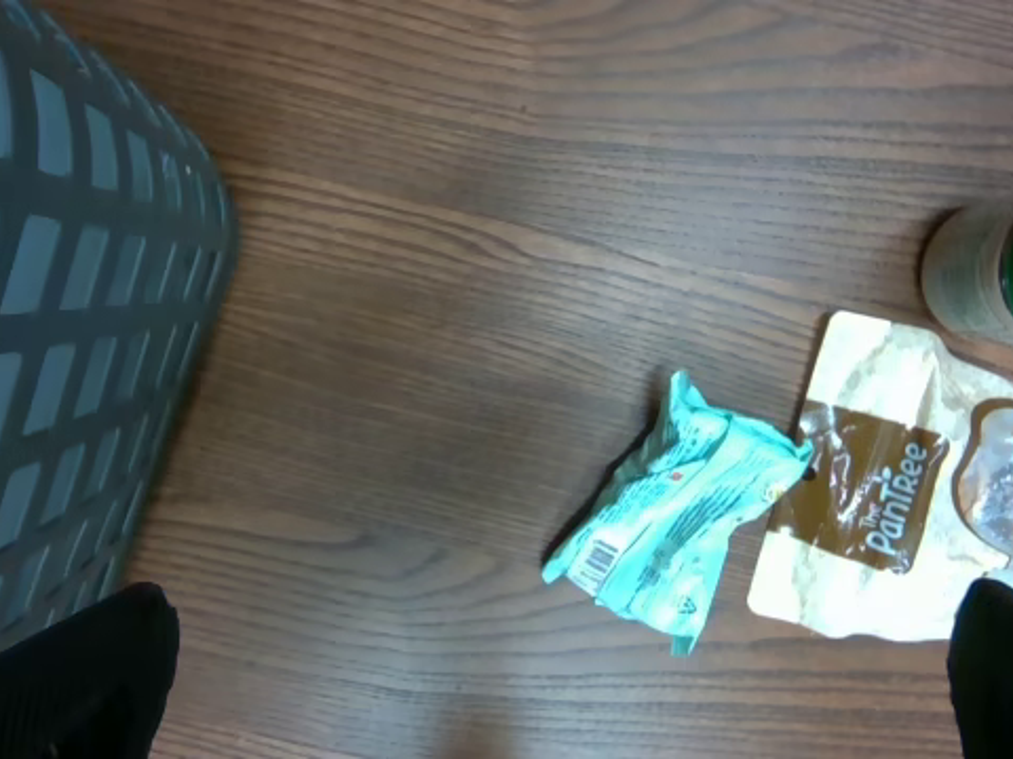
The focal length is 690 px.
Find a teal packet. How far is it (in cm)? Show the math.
Position in the image: (714, 466)
Edges: (615, 612), (739, 416)
Size in pixels = √((739 - 615)² + (612 - 416)²) = 232 px
Real size ≈ 11.1 cm
Distance = focal length × real size / size in pixels = 690 × 11.1 / 232 = 33.0 cm
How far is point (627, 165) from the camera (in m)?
0.32
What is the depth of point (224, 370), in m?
0.33
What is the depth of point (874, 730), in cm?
35.9
